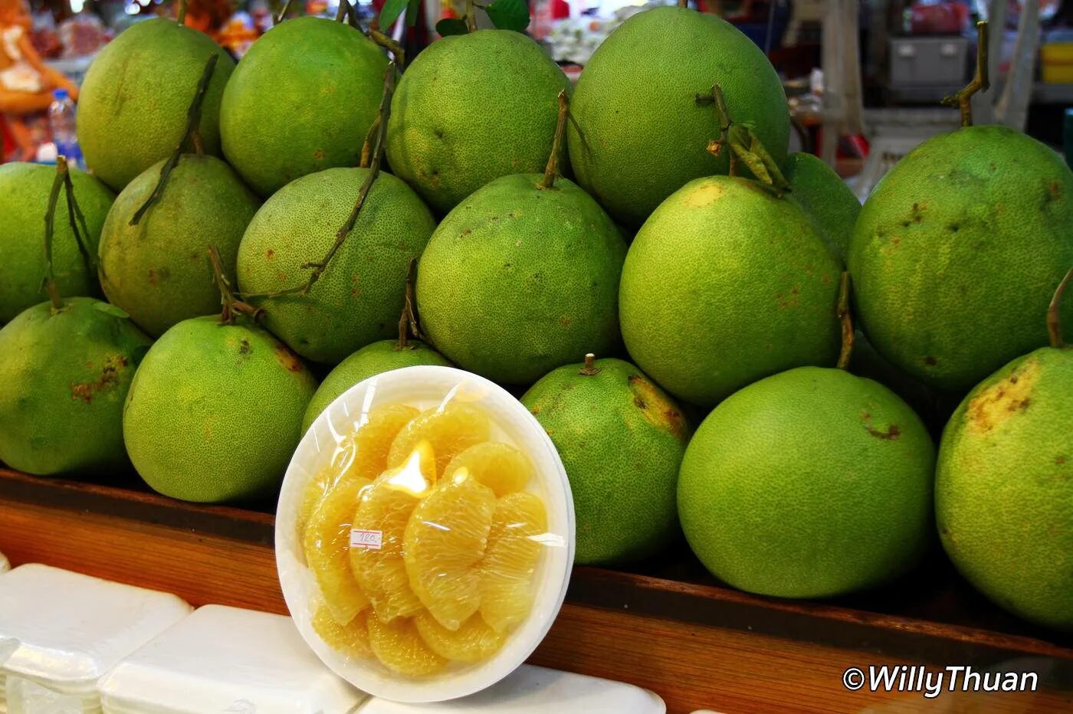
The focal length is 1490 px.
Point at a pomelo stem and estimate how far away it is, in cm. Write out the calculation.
Location: (357, 204)
Edges: (300, 294), (394, 62)
Apparent size = sqrt((394 - 300)^2 + (294 - 62)^2) = 250 px
True size: about 17.9 cm
Distance = focal length * true size / apparent size = 1490 * 17.9 / 250 = 106.7 cm
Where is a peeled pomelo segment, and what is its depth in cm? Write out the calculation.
Location: (391, 534)
Edges: (378, 615), (421, 442)
Apparent size = sqrt((421 - 378)^2 + (615 - 442)^2) = 178 px
True size: about 10.7 cm
Distance = focal length * true size / apparent size = 1490 * 10.7 / 178 = 89.6 cm
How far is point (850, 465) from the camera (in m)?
0.86
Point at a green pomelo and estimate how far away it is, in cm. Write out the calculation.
Location: (809, 487)
Edges: (678, 504), (933, 466)
Apparent size = sqrt((933 - 678)^2 + (504 - 466)^2) = 258 px
True size: about 15.2 cm
Distance = focal length * true size / apparent size = 1490 * 15.2 / 258 = 87.8 cm
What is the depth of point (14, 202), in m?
1.25
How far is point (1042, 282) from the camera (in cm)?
87.6
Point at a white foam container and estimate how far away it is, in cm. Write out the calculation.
Location: (543, 485)
Edges: (424, 365), (437, 700)
Apparent size = sqrt((437 - 424)^2 + (700 - 365)^2) = 335 px
True size: about 20.7 cm
Distance = focal length * true size / apparent size = 1490 * 20.7 / 335 = 92.1 cm
